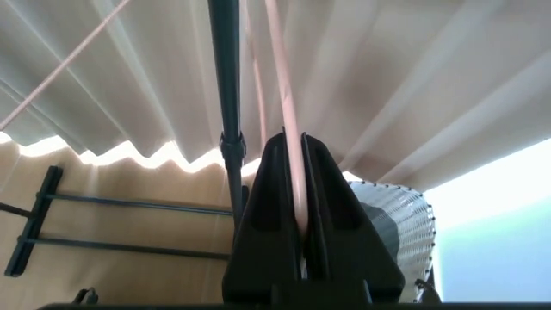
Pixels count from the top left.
**What's the difference between how far pixel [161, 266] is and how far pixel [513, 96] is from the camera?**
33.1 cm.

**depth from camera for pixel [513, 35]**
52.1 cm.

**When you look at this photo, can you tell me which of the two, pixel [514, 209] or pixel [362, 145], is positioned farther away from the camera that took it?**
Pixel [362, 145].

**Pixel [24, 177] to pixel [513, 96], how far?**
148.0 cm.

**How far do you reckon pixel [513, 35] is from pixel [46, 130]?**
126.0 cm.

**How far from the camera would you say pixel [46, 130] is?**
90.3 cm.

